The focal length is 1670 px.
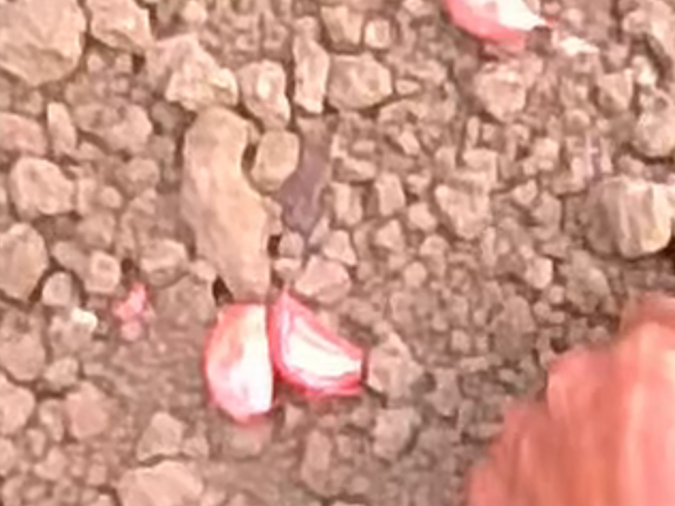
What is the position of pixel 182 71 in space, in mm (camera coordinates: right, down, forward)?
(-45, -53, 489)

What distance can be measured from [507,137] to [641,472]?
137 mm

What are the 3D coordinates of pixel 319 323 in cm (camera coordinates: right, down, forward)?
(-0.5, 2.0, 47.2)

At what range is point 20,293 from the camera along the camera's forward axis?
19.69 inches

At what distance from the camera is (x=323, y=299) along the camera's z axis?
48.2 centimetres

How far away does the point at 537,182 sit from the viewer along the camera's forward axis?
0.482m

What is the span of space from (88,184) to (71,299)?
0.112ft

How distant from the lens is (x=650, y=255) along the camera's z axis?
46.9 cm

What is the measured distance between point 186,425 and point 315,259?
59 millimetres

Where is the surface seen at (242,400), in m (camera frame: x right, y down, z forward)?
(-0.026, 0.041, 0.470)

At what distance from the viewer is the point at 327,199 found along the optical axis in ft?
1.610

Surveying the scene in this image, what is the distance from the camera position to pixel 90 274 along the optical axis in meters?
0.496

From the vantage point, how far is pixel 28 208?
49.5 centimetres

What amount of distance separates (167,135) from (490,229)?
0.327 ft

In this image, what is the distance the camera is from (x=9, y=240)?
0.502 meters

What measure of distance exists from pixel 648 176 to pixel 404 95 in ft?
0.253

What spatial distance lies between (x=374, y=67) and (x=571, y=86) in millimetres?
59

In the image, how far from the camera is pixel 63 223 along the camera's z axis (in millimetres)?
502
